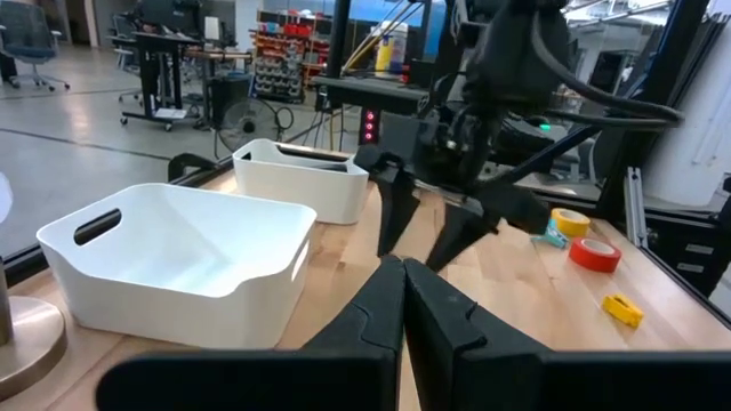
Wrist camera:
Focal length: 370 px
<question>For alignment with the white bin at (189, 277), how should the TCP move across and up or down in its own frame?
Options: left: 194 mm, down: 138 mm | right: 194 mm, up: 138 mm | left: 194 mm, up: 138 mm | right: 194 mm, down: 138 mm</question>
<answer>left: 194 mm, down: 138 mm</answer>
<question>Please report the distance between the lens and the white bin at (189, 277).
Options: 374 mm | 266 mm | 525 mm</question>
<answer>374 mm</answer>
